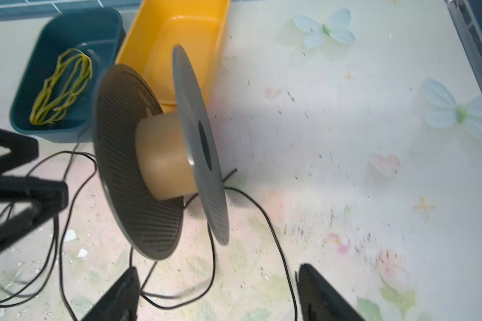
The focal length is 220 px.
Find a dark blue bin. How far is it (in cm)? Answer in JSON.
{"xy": [87, 30], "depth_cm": 44.5}
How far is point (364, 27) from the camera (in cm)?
39.9
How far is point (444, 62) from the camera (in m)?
0.356
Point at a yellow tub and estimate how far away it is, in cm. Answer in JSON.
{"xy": [181, 15], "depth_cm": 46.5}
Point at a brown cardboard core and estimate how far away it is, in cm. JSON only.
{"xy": [164, 165], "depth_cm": 20.5}
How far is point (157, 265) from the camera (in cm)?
30.6
